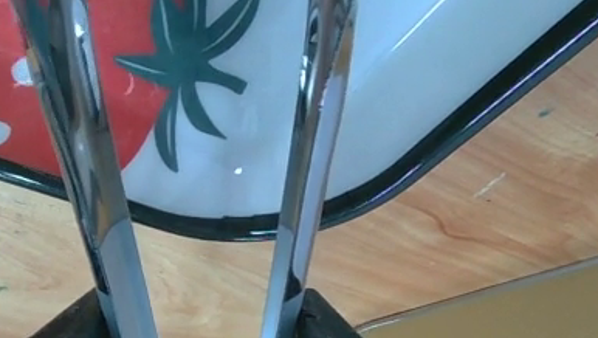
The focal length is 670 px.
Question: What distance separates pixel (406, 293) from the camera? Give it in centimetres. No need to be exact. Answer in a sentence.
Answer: From the viewpoint of this photo, pixel (406, 293) is 24 centimetres away.

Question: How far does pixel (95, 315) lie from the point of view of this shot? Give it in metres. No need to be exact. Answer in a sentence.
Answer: Pixel (95, 315) is at a depth of 0.12 metres.

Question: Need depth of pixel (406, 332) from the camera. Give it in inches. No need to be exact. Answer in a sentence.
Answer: Pixel (406, 332) sits 10 inches from the camera.

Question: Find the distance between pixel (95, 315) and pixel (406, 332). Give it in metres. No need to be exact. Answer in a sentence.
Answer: The direct distance between pixel (95, 315) and pixel (406, 332) works out to 0.15 metres.

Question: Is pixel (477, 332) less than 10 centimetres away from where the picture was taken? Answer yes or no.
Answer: No

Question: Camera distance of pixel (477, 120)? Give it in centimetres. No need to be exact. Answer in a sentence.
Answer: Relative to the camera, pixel (477, 120) sits at a depth of 15 centimetres.

